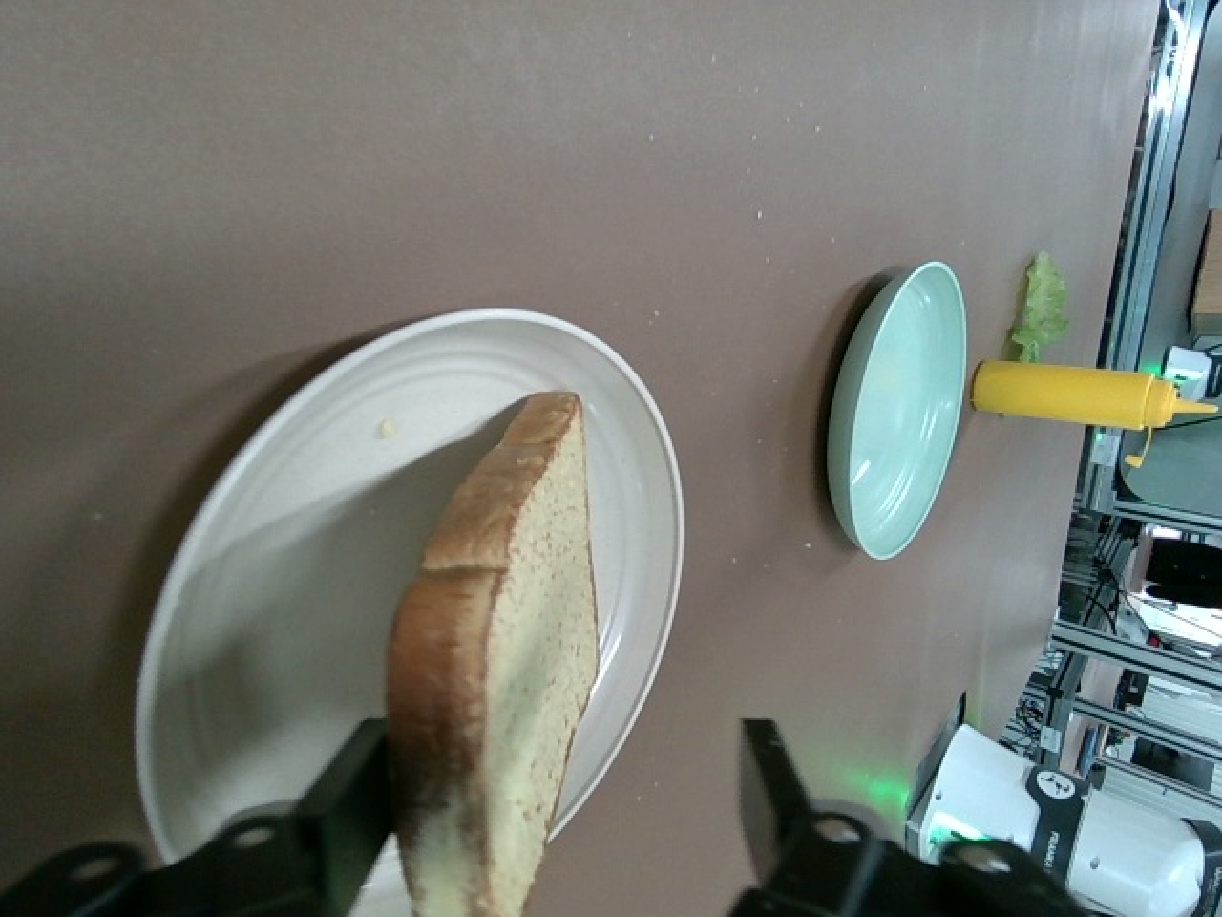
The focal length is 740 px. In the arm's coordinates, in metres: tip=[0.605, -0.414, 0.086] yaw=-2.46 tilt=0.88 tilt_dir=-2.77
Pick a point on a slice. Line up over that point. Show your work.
Slice: pixel (506, 652)
Where the gripper would land: (528, 721)
Error right in the image ≈ -0.011 m
Error up in the image ≈ 0.027 m
Image right, in the arm's axes = (cos(yaw), sin(yaw)) = (cos(-2.46), sin(-2.46)) = (-0.777, -0.630)
Image up, in the arm's axes = (-sin(yaw), cos(yaw)) = (0.630, -0.777)
Move = error right × image right + error up × image up = -0.011 × (-0.777, -0.630) + 0.027 × (0.630, -0.777) = (0.026, -0.014) m
New position = tip + move = (0.605, -0.414) + (0.026, -0.014) = (0.631, -0.428) m
Distance to move = √(0.026² + (-0.014)²) = 0.030 m
Already lined up (within 0.02 m)? 0.030 ≥ 0.02, so no
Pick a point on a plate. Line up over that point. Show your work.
Plate: pixel (327, 554)
Where the gripper would land: (528, 721)
Error right in the image ≈ -0.006 m
Error up in the image ≈ 0.021 m
Image right, in the arm's axes = (cos(yaw), sin(yaw)) = (cos(-2.46), sin(-2.46)) = (-0.777, -0.630)
Image up, in the arm's axes = (-sin(yaw), cos(yaw)) = (0.630, -0.777)
Move = error right × image right + error up × image up = -0.006 × (-0.777, -0.630) + 0.021 × (0.630, -0.777) = (0.018, -0.013) m
New position = tip + move = (0.605, -0.414) + (0.018, -0.013) = (0.623, -0.427) m
Distance to move = √(0.018² + (-0.013)²) = 0.022 m
Already lined up (within 0.02 m)? 0.022 ≥ 0.02, so no
